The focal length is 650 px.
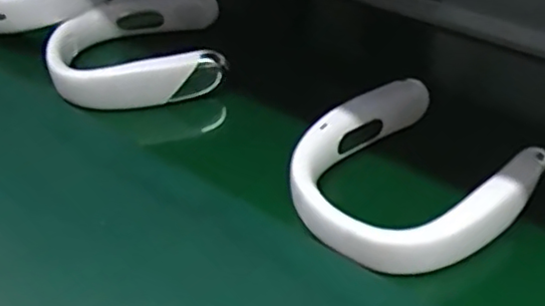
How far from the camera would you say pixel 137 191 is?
0.616 metres

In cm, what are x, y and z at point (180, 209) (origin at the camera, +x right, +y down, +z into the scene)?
(-8.4, 5.1, 58.9)

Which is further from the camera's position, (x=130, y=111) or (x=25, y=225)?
(x=130, y=111)

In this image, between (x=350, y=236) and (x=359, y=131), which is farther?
(x=359, y=131)

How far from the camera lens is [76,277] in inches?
21.35

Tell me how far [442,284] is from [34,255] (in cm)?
34.6

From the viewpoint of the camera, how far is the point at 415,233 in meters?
0.513

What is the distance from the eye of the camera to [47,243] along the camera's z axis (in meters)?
0.568

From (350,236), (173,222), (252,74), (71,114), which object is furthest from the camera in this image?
(252,74)

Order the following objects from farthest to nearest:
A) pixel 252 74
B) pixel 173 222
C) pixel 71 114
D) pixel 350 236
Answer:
pixel 252 74
pixel 71 114
pixel 173 222
pixel 350 236

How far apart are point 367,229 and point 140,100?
318mm

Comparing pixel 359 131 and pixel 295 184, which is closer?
pixel 295 184

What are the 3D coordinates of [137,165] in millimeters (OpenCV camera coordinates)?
(-136, 13, 657)

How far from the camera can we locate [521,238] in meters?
0.550

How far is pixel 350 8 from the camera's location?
201.6 centimetres

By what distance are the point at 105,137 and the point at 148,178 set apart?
0.087m

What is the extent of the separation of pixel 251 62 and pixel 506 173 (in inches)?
59.51

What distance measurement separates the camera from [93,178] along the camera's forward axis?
2.055 ft

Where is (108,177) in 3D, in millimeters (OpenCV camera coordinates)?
(-157, 24, 628)

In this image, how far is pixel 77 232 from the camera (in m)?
0.578

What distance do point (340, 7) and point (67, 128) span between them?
4.786 feet

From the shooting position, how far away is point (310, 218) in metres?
0.540

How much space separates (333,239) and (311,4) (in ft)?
4.895
